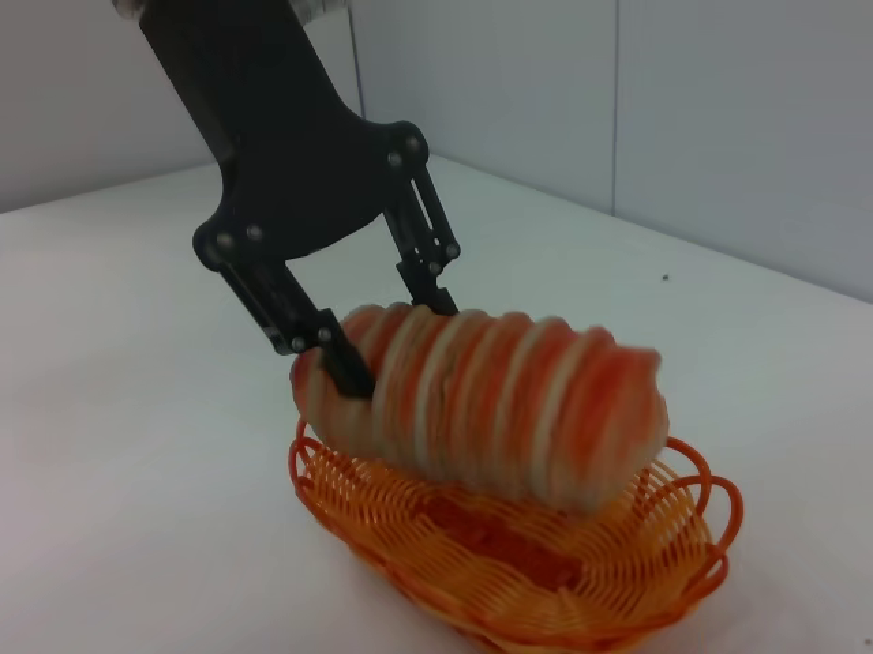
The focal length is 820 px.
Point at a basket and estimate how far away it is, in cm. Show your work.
Position in the image: (528, 578)
Edges: (335, 535), (725, 552)
Span in pixels = √((725 - 335)² + (552 - 535)²) = 390 px
Real span ≈ 13.3 cm
Depth = focal length · real span / span in pixels = 820 · 13.3 / 390 = 28.0 cm
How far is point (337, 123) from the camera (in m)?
0.23
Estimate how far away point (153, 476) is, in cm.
39.7
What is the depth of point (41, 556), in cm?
35.3
